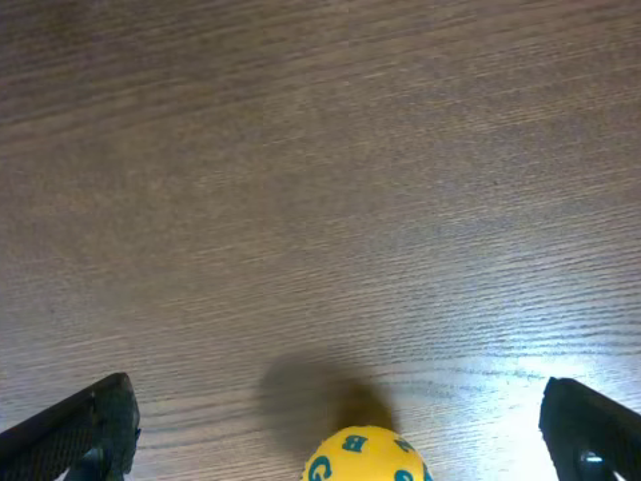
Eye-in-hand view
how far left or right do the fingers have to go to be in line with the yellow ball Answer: 0.9 cm to the right.
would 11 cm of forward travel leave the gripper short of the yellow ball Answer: No.
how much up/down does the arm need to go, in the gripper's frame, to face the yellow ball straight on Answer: 9.7 cm down.
